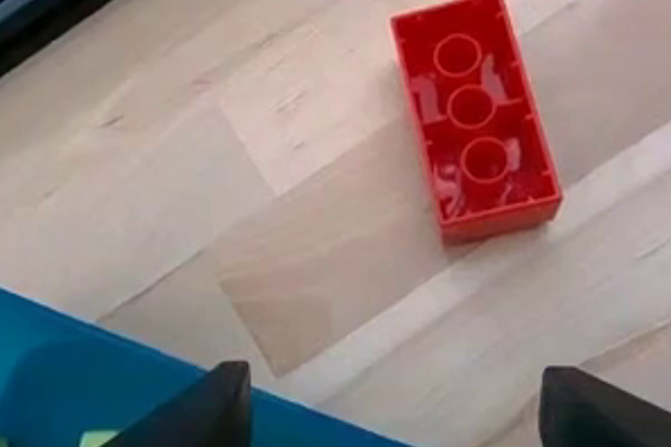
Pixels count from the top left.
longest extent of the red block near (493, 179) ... 6.6 cm
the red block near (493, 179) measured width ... 3.1 cm
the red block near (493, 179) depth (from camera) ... 19.2 cm
